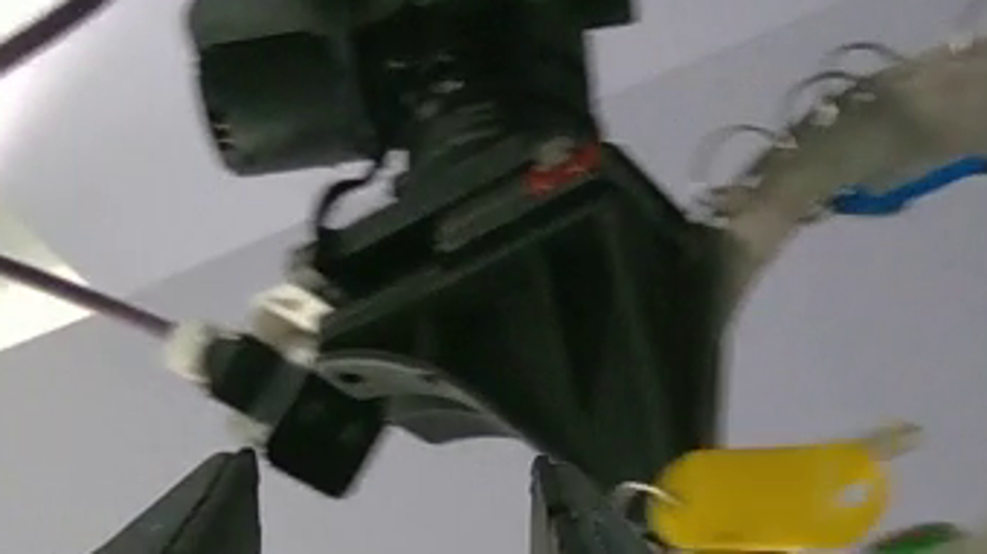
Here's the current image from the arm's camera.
Depth reading at the yellow key at x=753, y=497 (m)? Roughly is fine. Answer: 0.26 m
Measure the width of the yellow key at x=753, y=497 from the image. Give it in m. Roughly is fine. Answer: 0.02 m
longest dimension the yellow key at x=753, y=497
Give it in m. Roughly is fine. Answer: 0.05 m
